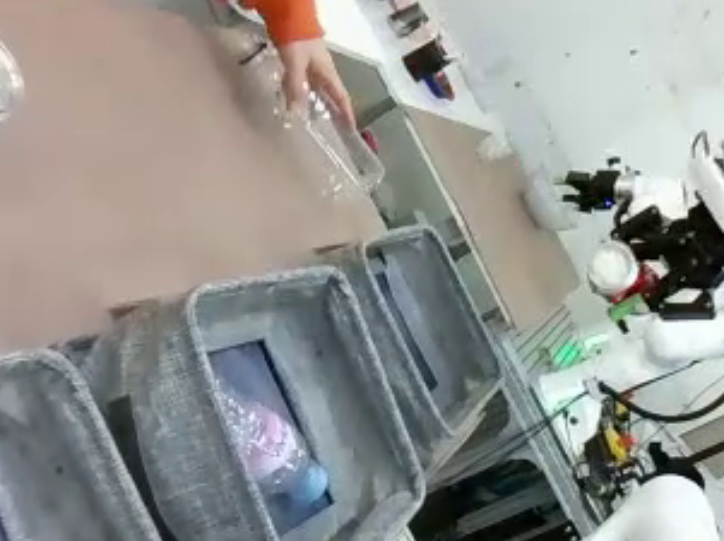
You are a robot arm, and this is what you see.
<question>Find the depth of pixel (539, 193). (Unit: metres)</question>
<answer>2.874</answer>
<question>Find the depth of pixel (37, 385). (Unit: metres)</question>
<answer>0.453</answer>
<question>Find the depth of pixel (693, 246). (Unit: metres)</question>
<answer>0.807</answer>
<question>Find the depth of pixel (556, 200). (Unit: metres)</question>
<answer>2.917</answer>
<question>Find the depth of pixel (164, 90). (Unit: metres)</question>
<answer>0.849</answer>
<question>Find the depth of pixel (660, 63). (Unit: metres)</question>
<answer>3.175</answer>
